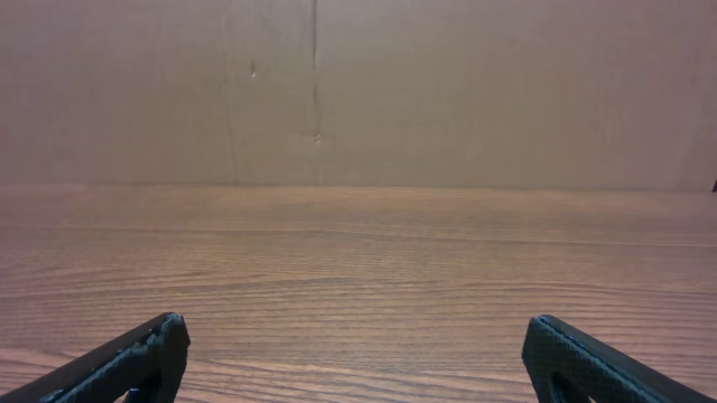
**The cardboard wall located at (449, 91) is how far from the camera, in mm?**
576 millimetres

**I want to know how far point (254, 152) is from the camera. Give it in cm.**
63.6 centimetres

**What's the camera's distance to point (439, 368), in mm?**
299 millimetres

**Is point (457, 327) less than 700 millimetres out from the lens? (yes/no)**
yes

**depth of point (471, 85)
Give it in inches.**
22.5 inches

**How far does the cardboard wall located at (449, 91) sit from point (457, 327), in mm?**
380 millimetres

